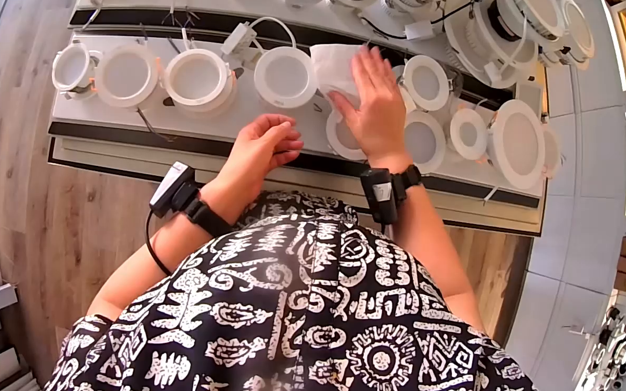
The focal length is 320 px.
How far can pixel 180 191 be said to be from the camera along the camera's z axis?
0.348 meters

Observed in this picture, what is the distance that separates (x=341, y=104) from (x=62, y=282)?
4.756ft

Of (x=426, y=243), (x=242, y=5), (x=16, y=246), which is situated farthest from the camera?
(x=16, y=246)

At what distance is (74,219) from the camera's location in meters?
1.128

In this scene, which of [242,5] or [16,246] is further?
[16,246]

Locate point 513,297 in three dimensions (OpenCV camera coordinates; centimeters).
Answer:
(132.8, 66.5, 173.8)

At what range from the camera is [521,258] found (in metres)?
1.747

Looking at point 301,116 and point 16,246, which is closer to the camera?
point 301,116

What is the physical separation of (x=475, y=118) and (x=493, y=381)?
0.449 m

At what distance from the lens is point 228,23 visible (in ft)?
1.912

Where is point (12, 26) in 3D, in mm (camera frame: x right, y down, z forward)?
(-1419, -826, 870)

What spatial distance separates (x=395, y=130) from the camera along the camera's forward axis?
0.416m

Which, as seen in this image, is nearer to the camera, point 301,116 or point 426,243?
point 426,243

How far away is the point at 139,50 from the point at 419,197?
42.1 centimetres

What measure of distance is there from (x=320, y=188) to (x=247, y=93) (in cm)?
37.7

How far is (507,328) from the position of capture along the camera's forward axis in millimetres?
1743

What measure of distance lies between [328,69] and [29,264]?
1.531 meters

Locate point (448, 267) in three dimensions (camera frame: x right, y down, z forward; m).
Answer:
(0.171, 0.089, 0.372)

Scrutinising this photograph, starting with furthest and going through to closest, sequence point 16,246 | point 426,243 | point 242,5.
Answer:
point 16,246 → point 242,5 → point 426,243

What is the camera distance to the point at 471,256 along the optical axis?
5.385ft

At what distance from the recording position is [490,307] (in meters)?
1.738

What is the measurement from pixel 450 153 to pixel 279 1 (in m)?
0.412

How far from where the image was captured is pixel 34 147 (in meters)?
1.064
